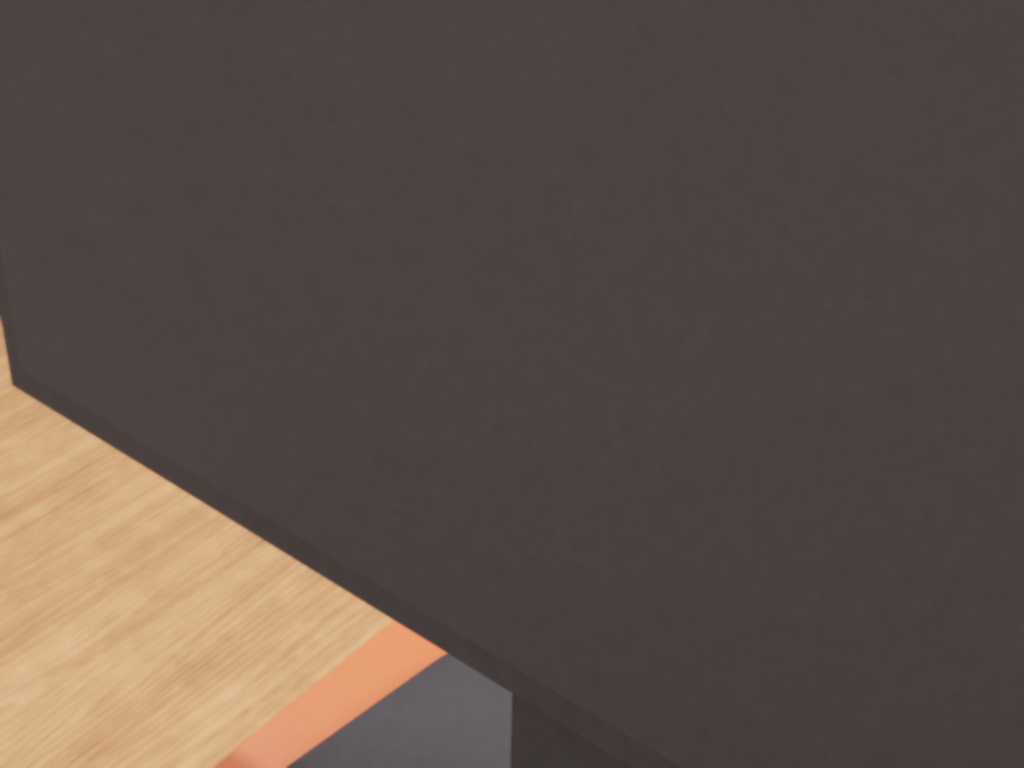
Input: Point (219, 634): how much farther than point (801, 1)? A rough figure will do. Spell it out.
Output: One hundred thirty-three centimetres.
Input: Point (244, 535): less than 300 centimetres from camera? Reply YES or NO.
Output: YES.
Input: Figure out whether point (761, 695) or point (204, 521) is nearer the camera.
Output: Point (761, 695).
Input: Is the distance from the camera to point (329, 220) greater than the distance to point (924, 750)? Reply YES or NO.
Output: YES.
